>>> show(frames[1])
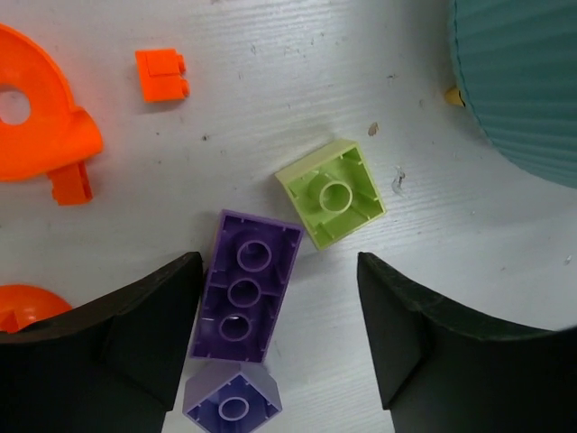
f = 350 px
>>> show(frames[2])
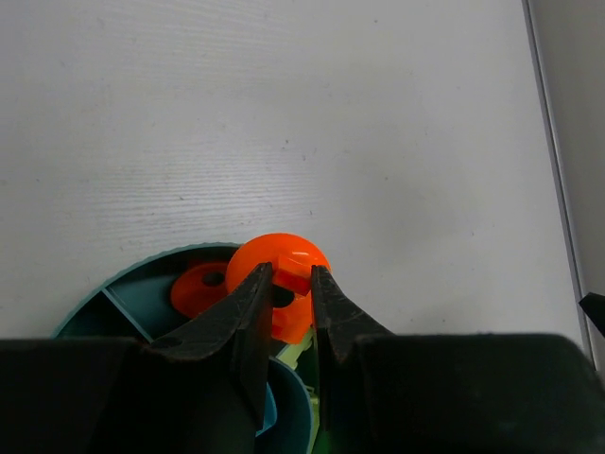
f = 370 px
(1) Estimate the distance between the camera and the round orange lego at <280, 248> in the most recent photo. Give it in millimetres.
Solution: 166 mm.
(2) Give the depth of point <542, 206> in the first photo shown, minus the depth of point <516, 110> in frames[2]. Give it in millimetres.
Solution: -266 mm.
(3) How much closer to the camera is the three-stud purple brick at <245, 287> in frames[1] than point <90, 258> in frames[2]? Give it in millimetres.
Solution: 81 mm.
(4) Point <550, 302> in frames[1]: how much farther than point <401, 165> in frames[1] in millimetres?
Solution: 45 mm.
